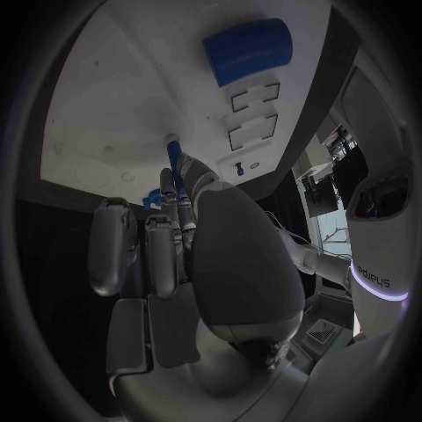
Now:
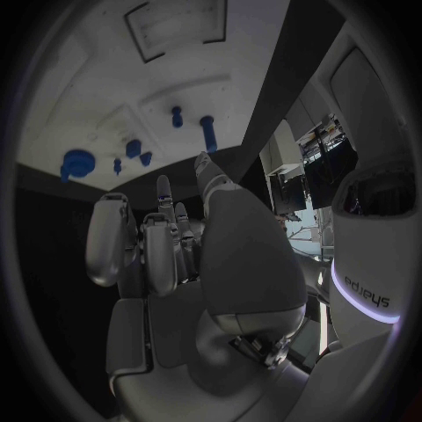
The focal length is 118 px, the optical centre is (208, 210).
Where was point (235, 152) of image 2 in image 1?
[270, 175]
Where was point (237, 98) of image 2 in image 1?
[275, 148]
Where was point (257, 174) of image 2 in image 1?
[287, 180]
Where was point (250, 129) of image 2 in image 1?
[282, 160]
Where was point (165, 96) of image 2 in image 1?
[234, 157]
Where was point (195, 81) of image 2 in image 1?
[252, 147]
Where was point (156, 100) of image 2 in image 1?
[227, 159]
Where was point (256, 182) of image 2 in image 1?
[287, 188]
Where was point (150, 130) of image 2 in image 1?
[219, 174]
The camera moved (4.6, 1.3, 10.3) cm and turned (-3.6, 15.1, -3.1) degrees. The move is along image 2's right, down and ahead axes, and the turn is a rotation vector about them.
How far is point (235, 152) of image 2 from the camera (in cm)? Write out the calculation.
In image 1: (270, 175)
Lens distortion: too large to triangulate
Depth by eye ≈ 30.0 cm
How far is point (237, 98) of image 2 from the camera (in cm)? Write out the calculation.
In image 1: (275, 148)
Lens distortion: too large to triangulate
Depth by eye ≈ 13.6 cm
